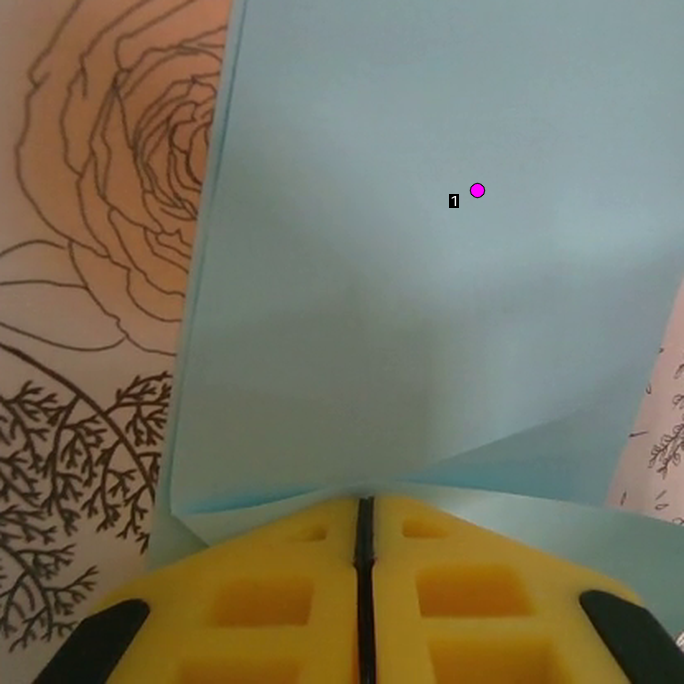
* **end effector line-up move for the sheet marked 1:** right by 1.5 cm; up by 4.7 cm
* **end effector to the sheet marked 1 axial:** 1.2 cm
